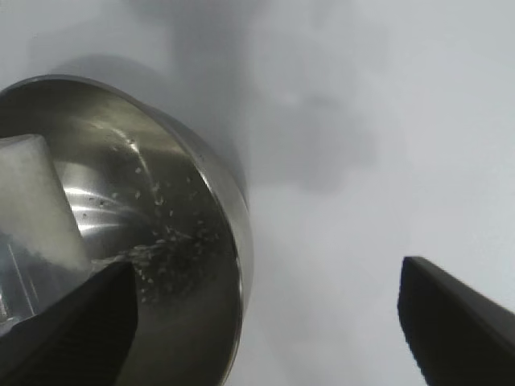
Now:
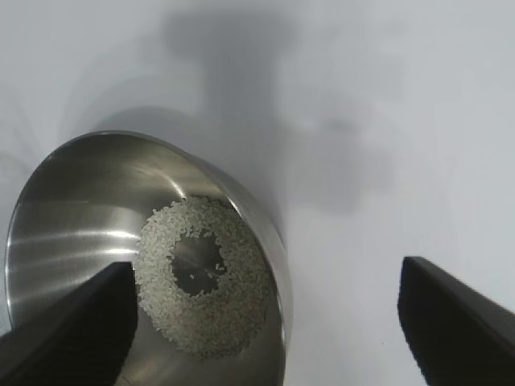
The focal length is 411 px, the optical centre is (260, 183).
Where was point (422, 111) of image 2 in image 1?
[390, 66]
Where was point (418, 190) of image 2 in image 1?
[383, 147]
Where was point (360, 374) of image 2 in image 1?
[324, 326]
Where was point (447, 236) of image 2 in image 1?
[410, 192]
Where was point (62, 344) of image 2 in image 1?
on the gripper
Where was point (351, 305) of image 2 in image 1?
[316, 262]
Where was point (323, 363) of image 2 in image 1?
[289, 317]
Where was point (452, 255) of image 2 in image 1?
[414, 211]
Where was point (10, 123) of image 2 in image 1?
out of view
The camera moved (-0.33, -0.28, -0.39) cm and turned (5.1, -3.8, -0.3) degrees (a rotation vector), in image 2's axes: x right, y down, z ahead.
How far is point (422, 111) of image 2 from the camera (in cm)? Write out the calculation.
Same point in image 1: (390, 66)
Lens distortion: small
Corrected for the turn = (390, 66) rotated by (-5.1, 3.8, 0.3) degrees = (418, 103)
Parallax in y = 103 − 111 = -8 px, too small to triangulate
Depth by eye ≈ 19.9 cm
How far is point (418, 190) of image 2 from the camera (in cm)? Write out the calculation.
Same point in image 1: (383, 147)
Lens distortion: small
Corrected for the turn = (383, 147) rotated by (-5.1, 3.8, 0.3) degrees = (413, 184)
Parallax in y = 184 − 190 = -6 px, too small to triangulate
Depth by eye ≈ 19.8 cm
